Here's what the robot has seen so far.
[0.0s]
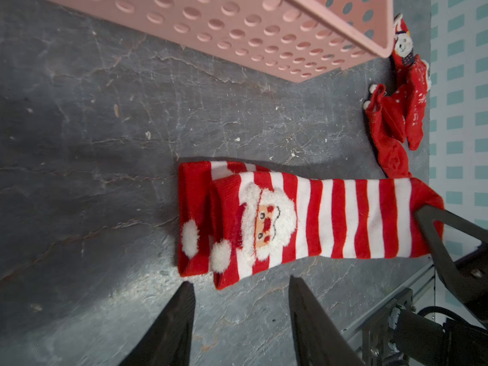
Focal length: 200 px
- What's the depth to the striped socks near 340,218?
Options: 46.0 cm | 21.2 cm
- 21.2 cm
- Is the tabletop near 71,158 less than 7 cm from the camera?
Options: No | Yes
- No
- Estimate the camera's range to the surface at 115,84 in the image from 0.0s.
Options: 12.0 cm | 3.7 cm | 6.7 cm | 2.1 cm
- 12.0 cm
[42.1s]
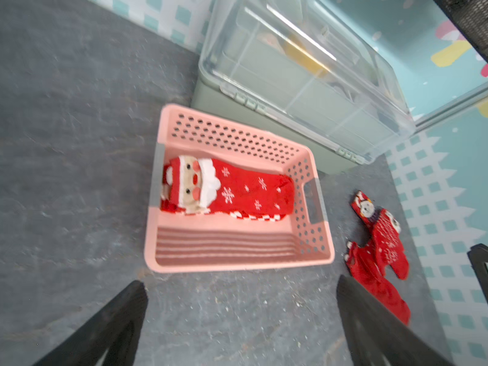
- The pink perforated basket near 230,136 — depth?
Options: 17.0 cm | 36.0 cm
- 36.0 cm
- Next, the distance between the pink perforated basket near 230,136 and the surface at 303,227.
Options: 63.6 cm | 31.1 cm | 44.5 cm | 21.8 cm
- 21.8 cm
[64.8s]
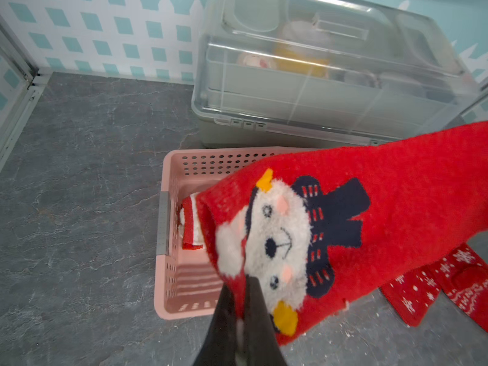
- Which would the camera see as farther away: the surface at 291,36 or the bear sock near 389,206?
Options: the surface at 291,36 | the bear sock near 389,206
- the surface at 291,36
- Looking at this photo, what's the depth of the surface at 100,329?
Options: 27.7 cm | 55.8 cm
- 27.7 cm
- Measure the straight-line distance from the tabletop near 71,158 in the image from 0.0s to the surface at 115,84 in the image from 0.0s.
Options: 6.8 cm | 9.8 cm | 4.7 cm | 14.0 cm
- 4.7 cm
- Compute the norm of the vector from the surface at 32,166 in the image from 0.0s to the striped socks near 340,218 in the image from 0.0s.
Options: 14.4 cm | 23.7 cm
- 23.7 cm
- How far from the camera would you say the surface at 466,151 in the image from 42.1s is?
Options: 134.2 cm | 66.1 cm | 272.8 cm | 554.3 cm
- 66.1 cm
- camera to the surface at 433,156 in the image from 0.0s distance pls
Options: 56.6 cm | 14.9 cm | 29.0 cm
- 56.6 cm
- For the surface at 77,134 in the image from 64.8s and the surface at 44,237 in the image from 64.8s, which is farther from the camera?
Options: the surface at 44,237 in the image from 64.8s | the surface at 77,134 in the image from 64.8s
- the surface at 77,134 in the image from 64.8s
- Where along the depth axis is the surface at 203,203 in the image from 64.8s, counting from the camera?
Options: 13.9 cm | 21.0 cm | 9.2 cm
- 9.2 cm
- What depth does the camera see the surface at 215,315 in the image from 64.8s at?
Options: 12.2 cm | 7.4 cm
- 7.4 cm
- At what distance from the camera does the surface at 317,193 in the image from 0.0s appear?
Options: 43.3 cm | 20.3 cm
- 20.3 cm
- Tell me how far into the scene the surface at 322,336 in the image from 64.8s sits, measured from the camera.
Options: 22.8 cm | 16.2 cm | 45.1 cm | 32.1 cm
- 32.1 cm
